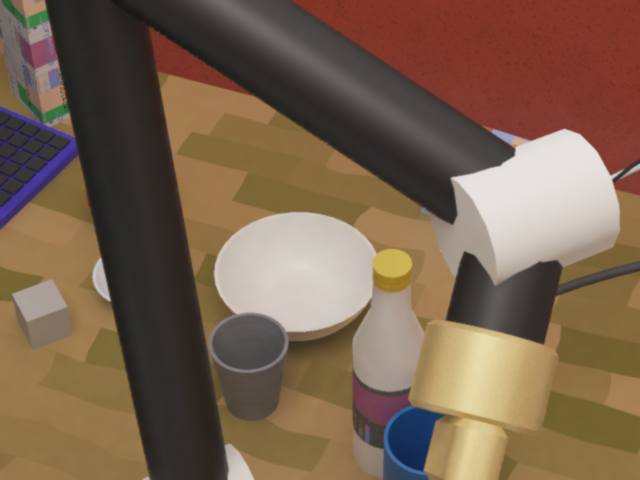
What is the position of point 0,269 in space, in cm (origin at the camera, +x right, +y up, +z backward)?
(-30.5, -2.8, -158.6)

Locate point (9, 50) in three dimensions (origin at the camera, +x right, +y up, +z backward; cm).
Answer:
(-31.9, 19.5, -171.1)

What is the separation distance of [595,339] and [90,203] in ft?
2.07

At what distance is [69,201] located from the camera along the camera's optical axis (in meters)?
1.65

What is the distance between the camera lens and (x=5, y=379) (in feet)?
4.89

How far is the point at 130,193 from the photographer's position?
1.01m

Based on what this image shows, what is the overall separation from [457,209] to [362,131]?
6.7 cm

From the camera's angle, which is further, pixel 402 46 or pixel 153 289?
pixel 402 46

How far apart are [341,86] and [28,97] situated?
883mm

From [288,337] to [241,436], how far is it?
0.10 m

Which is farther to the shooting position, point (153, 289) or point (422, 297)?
point (422, 297)

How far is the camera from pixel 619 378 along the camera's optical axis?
4.855ft

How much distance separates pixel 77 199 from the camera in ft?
5.42

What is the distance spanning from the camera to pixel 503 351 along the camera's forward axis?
0.89m

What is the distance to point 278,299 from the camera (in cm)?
154.8

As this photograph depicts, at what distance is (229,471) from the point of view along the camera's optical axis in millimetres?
1183

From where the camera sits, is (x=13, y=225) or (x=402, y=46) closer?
(x=13, y=225)

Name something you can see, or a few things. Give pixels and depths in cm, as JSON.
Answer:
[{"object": "bottle", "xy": [384, 357], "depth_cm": 130.3}, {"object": "cup", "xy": [249, 352], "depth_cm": 146.1}]
